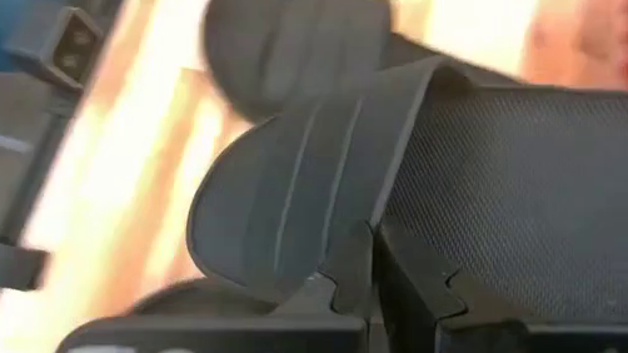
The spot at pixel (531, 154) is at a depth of 14.4 cm.
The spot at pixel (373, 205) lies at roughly 11.5 cm from the camera.
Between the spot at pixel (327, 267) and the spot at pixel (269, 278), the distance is 7.4 cm.
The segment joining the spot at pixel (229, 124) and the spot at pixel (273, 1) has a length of 9.5 cm.
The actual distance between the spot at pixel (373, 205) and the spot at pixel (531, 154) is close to 7.1 cm.
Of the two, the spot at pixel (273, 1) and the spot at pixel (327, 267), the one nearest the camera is the spot at pixel (327, 267).
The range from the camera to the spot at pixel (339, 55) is 25.3 cm.
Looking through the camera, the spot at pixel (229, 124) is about 30.2 cm away.
